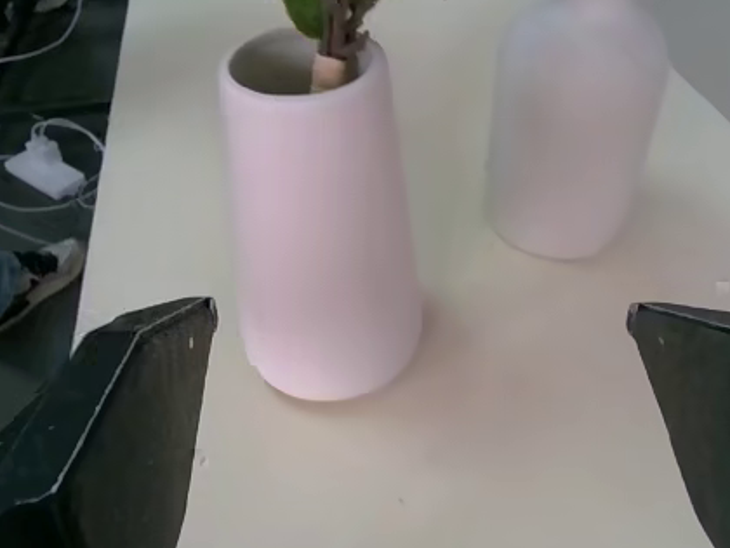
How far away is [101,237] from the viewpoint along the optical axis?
0.374m

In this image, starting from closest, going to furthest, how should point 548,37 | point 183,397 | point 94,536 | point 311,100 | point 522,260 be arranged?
point 94,536
point 183,397
point 311,100
point 548,37
point 522,260

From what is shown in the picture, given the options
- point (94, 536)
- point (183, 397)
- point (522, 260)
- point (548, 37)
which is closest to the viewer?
point (94, 536)

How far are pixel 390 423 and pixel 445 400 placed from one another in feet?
0.085

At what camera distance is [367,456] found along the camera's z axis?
10.72 inches

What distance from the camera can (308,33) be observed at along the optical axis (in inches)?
8.85

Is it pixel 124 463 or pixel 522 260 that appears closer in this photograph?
pixel 124 463

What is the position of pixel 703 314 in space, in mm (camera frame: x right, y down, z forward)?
(44, 5, 89)

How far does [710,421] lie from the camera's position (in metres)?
0.084

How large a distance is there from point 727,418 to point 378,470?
0.657ft

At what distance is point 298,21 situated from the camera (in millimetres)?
221

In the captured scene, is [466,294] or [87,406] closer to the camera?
[87,406]

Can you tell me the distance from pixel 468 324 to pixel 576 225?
7.3 centimetres

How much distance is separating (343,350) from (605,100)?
6.00 inches

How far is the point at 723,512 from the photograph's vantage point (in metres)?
0.081

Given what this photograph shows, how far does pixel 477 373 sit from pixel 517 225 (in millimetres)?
83

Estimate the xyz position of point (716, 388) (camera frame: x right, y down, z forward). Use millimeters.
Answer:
(42, 14, 82)

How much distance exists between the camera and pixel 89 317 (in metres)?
0.330

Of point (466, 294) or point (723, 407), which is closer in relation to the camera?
point (723, 407)

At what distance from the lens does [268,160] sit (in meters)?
0.222

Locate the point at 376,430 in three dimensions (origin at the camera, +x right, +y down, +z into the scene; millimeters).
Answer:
(5, 63, 281)

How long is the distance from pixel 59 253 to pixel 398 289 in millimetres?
1384

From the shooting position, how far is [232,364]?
0.305m
